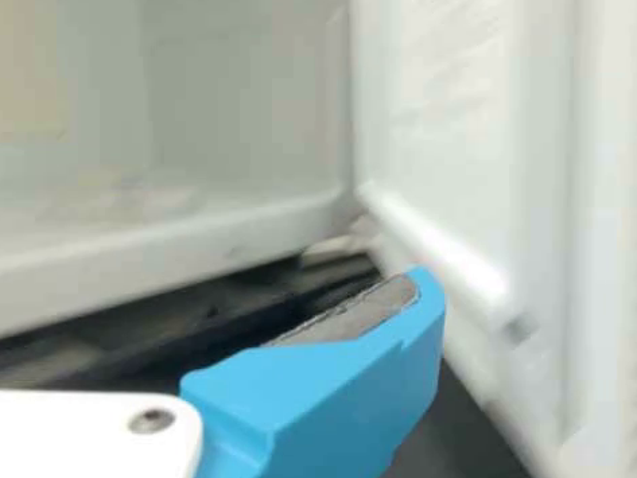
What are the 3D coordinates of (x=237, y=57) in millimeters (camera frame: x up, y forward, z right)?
(158, 506, -70)

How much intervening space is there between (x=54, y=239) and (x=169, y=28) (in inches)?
12.11

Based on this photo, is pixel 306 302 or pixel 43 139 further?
pixel 43 139

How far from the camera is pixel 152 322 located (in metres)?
0.349

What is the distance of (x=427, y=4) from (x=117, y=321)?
0.241 metres

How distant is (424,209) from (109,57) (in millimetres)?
400

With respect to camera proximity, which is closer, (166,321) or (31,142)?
(166,321)

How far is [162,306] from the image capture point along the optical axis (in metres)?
0.365

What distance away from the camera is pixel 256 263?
1.287 feet

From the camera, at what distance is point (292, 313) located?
370 millimetres

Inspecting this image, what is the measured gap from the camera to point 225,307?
0.364 m

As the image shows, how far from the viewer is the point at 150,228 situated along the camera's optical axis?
1.148ft

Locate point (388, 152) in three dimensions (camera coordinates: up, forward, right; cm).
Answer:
(5.3, 35.7, 4.3)

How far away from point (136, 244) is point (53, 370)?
0.256 feet

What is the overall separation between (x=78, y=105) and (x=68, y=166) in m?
0.058

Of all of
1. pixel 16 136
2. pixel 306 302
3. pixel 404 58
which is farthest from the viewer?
pixel 16 136

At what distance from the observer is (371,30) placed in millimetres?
377

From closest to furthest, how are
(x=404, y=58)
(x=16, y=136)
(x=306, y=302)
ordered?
(x=404, y=58) → (x=306, y=302) → (x=16, y=136)

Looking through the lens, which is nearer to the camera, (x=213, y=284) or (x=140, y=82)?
(x=213, y=284)

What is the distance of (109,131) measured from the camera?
1.893 feet

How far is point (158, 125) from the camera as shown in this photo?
604 millimetres

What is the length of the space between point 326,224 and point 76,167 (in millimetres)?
274

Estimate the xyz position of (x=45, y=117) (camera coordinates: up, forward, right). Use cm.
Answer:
(11.0, 54.0, -24.6)
